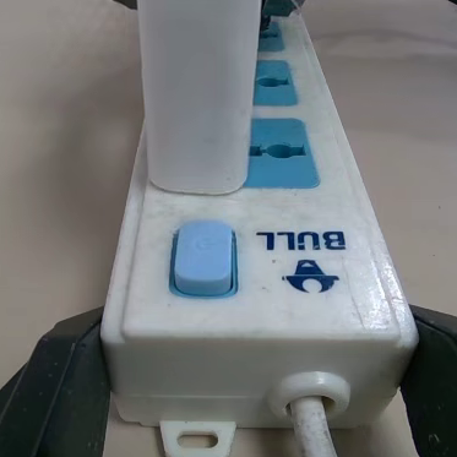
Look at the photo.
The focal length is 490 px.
Operator: How far should the jaws open to grab the blue switch located at (205,254)?
Robot: 0.012 m
Operator: Say the depth of the blue switch located at (205,254).
Robot: 0.093 m
